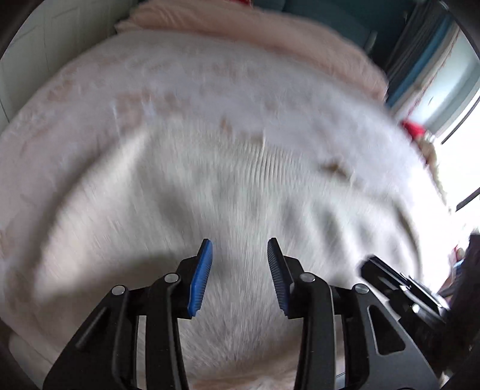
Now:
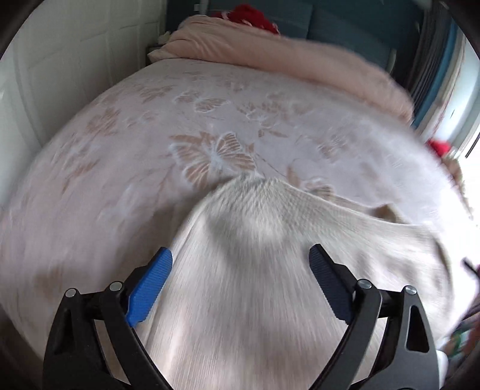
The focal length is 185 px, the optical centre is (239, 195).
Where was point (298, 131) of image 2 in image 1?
[245, 90]
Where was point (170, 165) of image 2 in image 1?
[108, 121]
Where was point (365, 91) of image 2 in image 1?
[335, 64]
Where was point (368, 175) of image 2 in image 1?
[319, 134]
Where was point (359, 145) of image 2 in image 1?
[315, 108]
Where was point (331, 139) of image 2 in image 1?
[282, 98]
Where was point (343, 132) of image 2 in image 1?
[298, 95]
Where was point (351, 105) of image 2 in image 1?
[316, 74]
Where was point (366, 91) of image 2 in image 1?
[336, 64]
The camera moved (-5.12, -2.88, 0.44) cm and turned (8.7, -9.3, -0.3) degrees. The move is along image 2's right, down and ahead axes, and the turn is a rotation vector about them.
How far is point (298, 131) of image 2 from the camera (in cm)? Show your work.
Same point in image 1: (245, 90)
Lens distortion: too large to triangulate
Estimated depth ≈ 33.9 cm
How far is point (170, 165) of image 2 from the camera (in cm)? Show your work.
Same point in image 1: (108, 121)
Lens distortion: too large to triangulate
Estimated depth ≈ 21.5 cm
